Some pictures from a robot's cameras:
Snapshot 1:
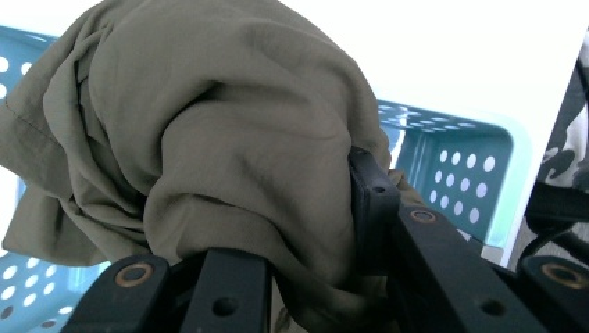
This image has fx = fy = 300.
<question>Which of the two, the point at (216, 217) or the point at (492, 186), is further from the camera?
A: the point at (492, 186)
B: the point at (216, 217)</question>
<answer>A: the point at (492, 186)</answer>
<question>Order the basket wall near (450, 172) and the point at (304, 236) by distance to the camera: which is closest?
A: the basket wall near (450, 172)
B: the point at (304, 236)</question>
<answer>B: the point at (304, 236)</answer>
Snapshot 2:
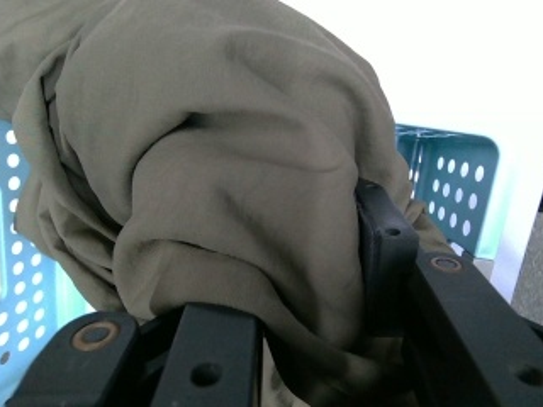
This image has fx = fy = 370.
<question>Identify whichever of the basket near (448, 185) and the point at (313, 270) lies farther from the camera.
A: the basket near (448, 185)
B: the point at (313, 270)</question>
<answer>A: the basket near (448, 185)</answer>
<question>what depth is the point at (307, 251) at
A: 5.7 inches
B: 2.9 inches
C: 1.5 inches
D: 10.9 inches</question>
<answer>B: 2.9 inches</answer>
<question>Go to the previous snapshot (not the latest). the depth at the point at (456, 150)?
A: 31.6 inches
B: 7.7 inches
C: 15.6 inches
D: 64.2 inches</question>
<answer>B: 7.7 inches</answer>
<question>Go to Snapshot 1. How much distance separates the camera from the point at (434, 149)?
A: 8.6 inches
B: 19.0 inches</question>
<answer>A: 8.6 inches</answer>
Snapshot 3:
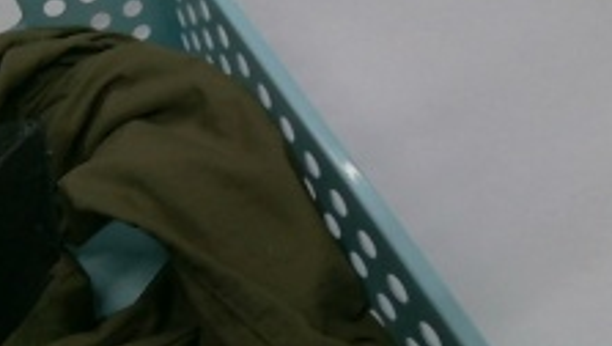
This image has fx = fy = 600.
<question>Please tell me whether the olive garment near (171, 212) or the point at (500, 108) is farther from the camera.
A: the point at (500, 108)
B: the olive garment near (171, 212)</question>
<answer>A: the point at (500, 108)</answer>
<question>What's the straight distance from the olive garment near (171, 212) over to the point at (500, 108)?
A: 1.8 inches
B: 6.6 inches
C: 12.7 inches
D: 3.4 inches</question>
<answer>B: 6.6 inches</answer>
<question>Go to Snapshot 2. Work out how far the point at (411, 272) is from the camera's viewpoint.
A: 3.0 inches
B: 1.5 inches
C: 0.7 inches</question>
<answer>A: 3.0 inches</answer>
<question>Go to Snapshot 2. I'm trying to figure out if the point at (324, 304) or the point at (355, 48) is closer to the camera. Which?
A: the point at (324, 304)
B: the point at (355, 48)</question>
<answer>A: the point at (324, 304)</answer>
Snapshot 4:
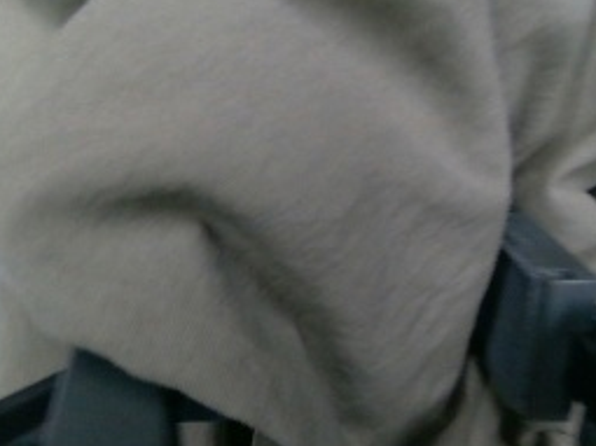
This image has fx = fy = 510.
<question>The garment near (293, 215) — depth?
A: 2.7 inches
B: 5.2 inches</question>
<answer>A: 2.7 inches</answer>
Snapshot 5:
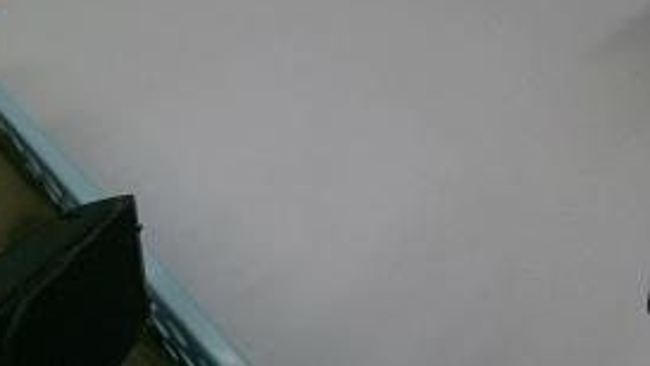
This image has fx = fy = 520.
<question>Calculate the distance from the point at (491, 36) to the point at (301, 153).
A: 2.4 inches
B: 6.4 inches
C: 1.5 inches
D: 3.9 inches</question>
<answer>B: 6.4 inches</answer>
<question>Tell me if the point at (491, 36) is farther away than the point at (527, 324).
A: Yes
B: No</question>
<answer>A: Yes</answer>
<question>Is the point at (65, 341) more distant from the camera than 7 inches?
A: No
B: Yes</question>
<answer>A: No</answer>
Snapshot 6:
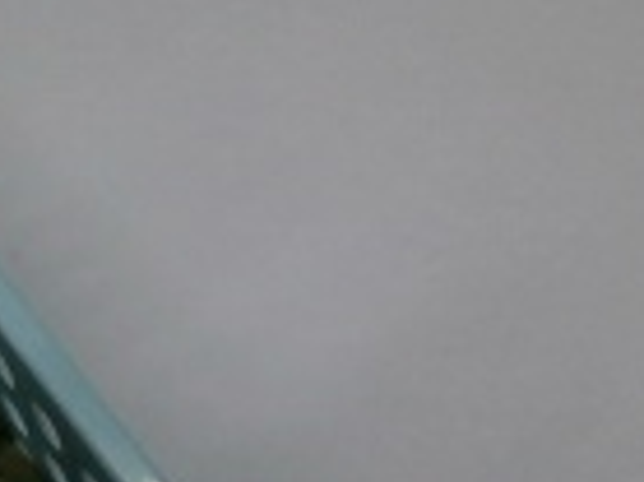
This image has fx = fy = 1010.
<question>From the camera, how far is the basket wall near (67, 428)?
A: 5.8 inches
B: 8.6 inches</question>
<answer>A: 5.8 inches</answer>
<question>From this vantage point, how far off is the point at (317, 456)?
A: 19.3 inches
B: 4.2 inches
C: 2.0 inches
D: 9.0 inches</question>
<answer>D: 9.0 inches</answer>
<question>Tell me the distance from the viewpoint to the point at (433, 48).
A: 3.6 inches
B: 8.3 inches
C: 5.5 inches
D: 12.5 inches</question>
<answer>D: 12.5 inches</answer>
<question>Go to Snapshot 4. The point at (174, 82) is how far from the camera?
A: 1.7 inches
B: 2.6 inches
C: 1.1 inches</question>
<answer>B: 2.6 inches</answer>
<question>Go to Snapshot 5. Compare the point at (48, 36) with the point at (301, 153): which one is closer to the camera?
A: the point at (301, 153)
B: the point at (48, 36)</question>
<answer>A: the point at (301, 153)</answer>
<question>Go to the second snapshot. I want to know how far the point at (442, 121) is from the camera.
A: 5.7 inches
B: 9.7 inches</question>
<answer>B: 9.7 inches</answer>
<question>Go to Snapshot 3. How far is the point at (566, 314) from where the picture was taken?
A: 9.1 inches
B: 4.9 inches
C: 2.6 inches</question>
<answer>A: 9.1 inches</answer>
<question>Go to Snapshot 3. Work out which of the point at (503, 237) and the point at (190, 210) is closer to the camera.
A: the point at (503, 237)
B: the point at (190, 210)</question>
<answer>B: the point at (190, 210)</answer>
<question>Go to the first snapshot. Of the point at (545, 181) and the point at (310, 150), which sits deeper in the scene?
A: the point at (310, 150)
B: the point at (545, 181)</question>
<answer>B: the point at (545, 181)</answer>
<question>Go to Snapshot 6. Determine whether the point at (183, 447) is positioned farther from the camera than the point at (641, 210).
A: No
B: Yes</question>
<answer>A: No</answer>
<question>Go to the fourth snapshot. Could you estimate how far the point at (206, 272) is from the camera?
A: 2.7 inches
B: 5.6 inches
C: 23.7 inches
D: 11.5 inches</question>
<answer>A: 2.7 inches</answer>
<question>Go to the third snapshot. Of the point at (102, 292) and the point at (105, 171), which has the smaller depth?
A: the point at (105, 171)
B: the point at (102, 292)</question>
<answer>A: the point at (105, 171)</answer>
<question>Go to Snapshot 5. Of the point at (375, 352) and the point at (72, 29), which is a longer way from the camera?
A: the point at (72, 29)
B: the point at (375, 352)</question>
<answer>A: the point at (72, 29)</answer>
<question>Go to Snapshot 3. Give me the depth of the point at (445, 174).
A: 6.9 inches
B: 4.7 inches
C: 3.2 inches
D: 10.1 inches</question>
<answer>D: 10.1 inches</answer>
